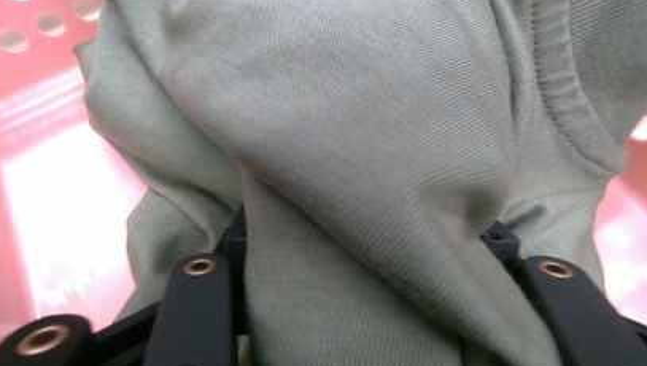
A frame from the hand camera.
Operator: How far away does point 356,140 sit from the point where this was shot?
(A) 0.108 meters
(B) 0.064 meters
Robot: (B)
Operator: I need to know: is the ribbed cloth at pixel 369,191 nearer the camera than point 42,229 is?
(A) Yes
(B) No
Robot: (A)
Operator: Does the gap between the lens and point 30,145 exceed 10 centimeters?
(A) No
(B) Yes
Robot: (B)
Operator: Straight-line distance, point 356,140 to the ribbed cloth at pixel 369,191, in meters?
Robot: 0.010 meters
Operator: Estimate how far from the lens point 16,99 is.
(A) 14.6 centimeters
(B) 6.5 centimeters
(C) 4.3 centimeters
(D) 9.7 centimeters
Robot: (A)
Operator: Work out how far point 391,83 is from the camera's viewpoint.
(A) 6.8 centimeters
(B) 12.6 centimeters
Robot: (A)
